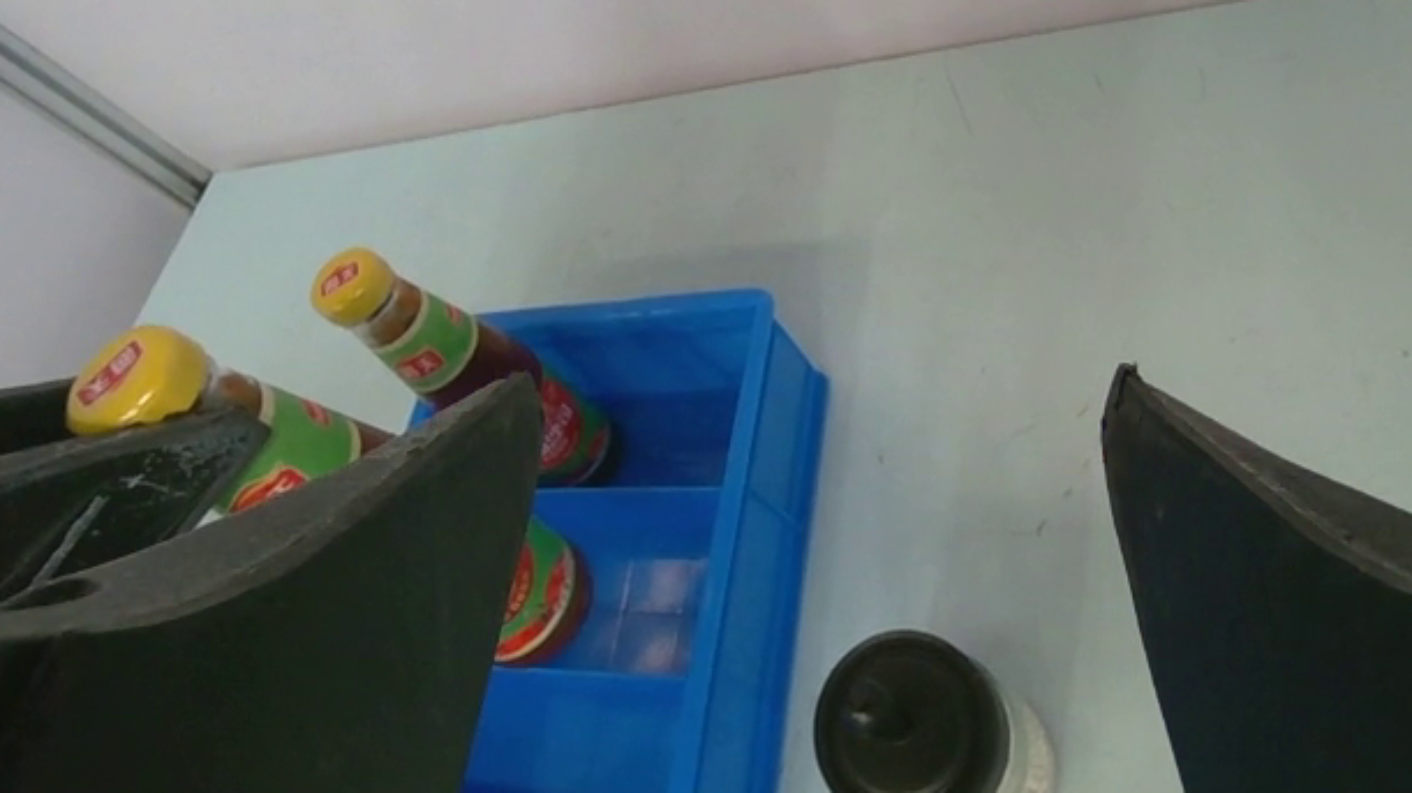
Query: Looking at the yellow cap at x=144, y=380, how wide is it (centimetres)? Use a full sentence.
Result: The width of the yellow cap at x=144, y=380 is 3.3 centimeters.
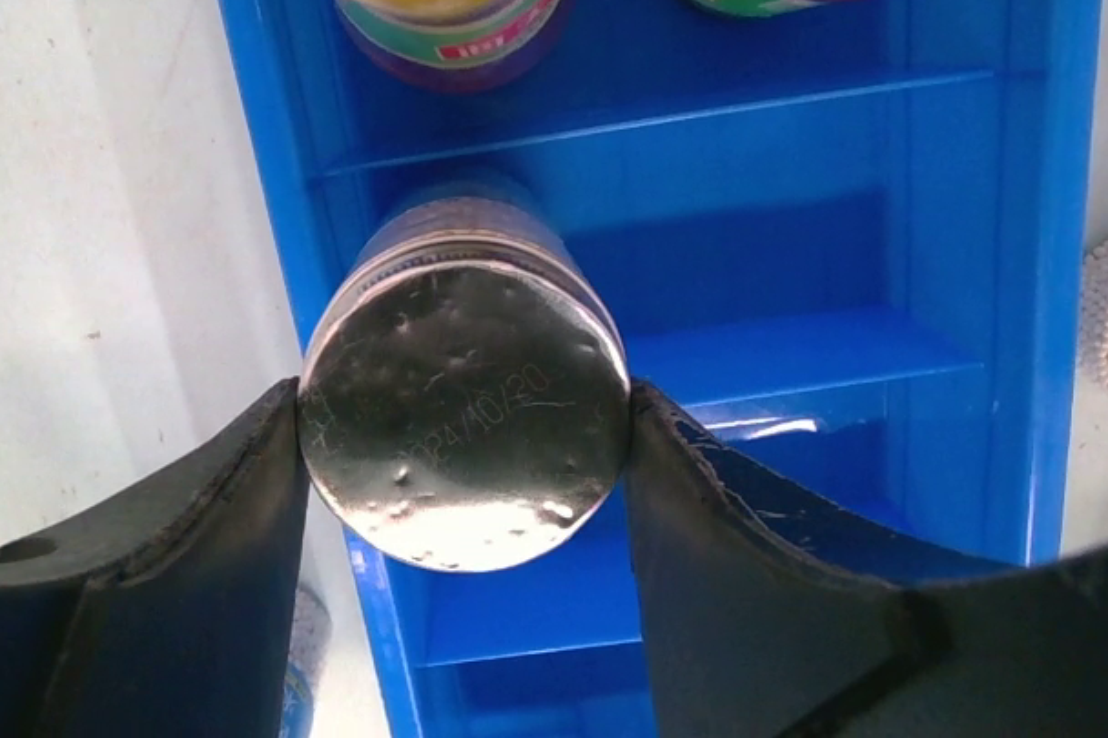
Query: Looking at the grey-lidded jar, how wide is it (centimetres)? Use a full sentence.
Result: The width of the grey-lidded jar is 5.6 centimeters.
